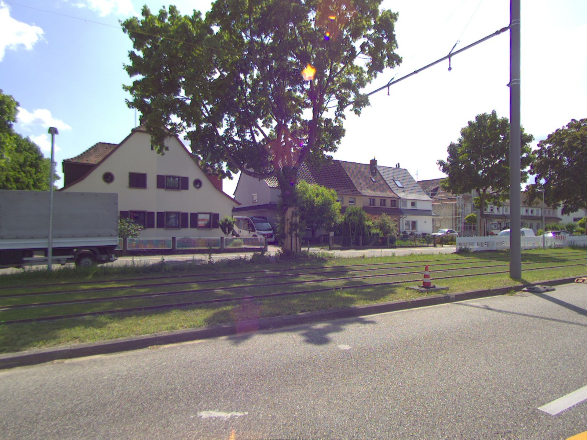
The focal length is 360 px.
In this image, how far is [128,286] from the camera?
923cm

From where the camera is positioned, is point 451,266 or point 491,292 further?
point 451,266

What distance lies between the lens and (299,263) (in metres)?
14.9

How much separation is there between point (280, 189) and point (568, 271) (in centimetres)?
1178

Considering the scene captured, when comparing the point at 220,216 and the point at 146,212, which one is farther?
the point at 220,216

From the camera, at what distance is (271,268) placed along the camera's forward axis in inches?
531

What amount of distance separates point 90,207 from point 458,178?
23.4 m

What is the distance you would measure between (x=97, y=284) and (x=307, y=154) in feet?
40.4

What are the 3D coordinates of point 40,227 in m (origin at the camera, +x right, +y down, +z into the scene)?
(-8.65, 0.26, 12.06)

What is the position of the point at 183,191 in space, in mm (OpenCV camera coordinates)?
(-8758, -2203, 28577)

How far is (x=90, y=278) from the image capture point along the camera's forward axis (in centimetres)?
1057

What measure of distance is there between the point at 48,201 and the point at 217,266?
232 inches

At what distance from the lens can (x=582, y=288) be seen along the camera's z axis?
9553 mm

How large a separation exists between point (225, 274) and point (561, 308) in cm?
872

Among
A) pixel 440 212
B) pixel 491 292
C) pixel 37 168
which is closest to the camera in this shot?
pixel 491 292

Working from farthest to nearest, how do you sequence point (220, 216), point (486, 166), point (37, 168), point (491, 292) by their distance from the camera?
point (37, 168), point (220, 216), point (486, 166), point (491, 292)

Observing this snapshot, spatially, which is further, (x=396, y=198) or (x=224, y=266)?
(x=396, y=198)

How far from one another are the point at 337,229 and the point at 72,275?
26.6 m

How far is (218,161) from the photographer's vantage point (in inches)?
899

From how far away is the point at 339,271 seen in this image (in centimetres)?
1259

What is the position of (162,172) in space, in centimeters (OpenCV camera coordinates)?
(-1016, -350, 2766)

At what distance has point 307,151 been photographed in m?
19.2

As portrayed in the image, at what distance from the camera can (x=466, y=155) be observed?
1016 inches
